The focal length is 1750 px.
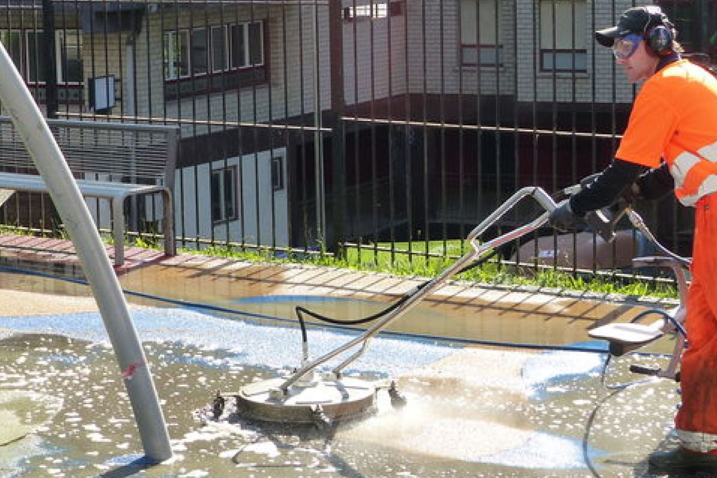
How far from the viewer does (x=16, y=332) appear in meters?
9.78

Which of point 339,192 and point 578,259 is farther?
point 578,259

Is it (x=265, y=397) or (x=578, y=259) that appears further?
(x=578, y=259)

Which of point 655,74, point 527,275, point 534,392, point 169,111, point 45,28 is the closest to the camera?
point 655,74

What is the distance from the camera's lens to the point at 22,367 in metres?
8.93

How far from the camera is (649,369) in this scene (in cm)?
739

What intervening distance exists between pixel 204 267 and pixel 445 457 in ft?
15.4

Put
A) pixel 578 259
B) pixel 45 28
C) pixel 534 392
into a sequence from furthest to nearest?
pixel 578 259
pixel 45 28
pixel 534 392

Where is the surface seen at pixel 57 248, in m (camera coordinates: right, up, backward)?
(-2.13, -0.07, -12.40)

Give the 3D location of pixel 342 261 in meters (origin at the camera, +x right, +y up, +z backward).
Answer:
(-0.11, -0.15, -11.80)

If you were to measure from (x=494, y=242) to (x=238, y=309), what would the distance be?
3.30 m

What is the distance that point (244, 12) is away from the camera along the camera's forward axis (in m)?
30.5

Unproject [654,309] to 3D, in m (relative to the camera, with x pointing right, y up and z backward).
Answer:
(1.62, -0.38, -9.52)

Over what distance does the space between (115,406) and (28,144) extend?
150 cm

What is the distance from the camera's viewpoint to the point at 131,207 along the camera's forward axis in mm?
14816

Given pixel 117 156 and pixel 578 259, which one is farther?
pixel 578 259

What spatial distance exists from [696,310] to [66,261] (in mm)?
5983

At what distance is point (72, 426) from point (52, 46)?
19.6 feet

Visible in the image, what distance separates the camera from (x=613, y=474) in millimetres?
6961

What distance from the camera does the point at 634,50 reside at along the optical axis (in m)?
7.02

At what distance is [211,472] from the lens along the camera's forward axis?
7.11 meters

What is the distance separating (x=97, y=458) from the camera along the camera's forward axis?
289 inches

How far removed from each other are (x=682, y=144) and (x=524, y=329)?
9.58ft
